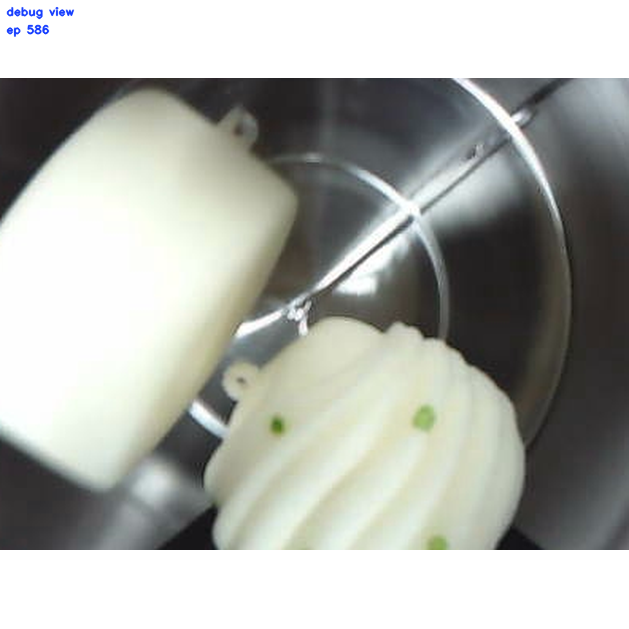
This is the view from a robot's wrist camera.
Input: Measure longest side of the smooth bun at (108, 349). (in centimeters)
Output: approx. 5.7cm
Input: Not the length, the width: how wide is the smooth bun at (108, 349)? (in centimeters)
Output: approx. 3.6cm
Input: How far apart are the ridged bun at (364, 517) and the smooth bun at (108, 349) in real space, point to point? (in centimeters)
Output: approx. 4.4cm
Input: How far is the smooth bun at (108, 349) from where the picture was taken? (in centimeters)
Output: approx. 10.3cm
